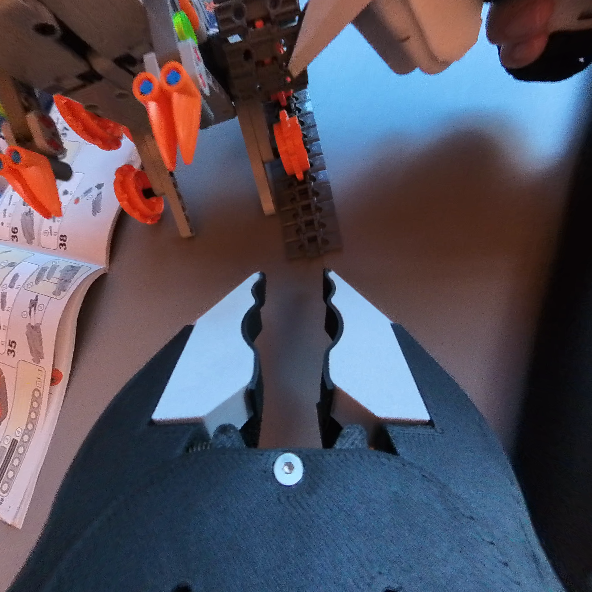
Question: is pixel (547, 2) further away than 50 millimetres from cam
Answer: yes

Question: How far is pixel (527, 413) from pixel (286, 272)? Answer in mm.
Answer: Best guess: 152 millimetres.

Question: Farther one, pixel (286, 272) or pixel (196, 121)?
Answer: It's pixel (286, 272).

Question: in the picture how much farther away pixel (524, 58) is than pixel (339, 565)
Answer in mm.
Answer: Just about 89 millimetres.

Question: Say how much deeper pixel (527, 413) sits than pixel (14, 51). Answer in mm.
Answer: Approximately 51 millimetres.

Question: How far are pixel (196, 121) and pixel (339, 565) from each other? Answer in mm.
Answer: About 103 millimetres, straight-line.

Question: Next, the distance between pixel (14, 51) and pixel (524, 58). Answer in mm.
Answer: The distance is about 216 millimetres.

